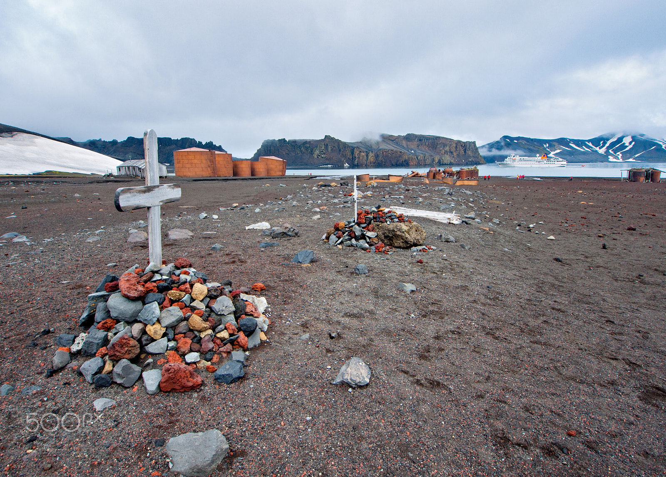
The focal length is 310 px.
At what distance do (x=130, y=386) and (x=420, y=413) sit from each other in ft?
6.99

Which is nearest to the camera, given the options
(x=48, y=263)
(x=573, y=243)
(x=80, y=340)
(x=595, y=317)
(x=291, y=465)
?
(x=291, y=465)

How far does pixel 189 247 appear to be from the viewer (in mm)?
6160

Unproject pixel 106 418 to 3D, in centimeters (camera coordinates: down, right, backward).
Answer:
(118, -147, -201)

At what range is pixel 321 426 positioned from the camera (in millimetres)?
2043

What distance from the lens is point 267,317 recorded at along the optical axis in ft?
11.1

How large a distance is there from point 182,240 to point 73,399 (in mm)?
5025

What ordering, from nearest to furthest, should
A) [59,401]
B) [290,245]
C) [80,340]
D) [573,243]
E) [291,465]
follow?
[291,465] < [59,401] < [80,340] < [290,245] < [573,243]

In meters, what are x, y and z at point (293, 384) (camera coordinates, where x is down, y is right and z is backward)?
(1.15, -0.31, -2.43)

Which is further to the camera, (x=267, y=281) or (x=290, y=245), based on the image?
(x=290, y=245)

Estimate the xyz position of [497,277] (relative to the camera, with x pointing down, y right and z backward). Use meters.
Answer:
(0.64, 2.73, -5.11)

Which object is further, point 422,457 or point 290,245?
point 290,245

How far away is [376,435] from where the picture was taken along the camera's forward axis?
1.99 metres

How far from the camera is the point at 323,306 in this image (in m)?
3.79

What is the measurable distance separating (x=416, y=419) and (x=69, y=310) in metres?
3.45

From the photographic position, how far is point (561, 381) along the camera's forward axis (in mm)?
2549

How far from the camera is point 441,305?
3920mm

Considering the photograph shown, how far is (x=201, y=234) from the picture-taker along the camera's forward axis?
24.3 ft

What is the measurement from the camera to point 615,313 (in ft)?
12.7

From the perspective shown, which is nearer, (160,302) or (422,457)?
(422,457)

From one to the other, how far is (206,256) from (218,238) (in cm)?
167

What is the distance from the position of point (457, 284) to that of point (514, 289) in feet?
2.73

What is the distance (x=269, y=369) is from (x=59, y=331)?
1946 mm
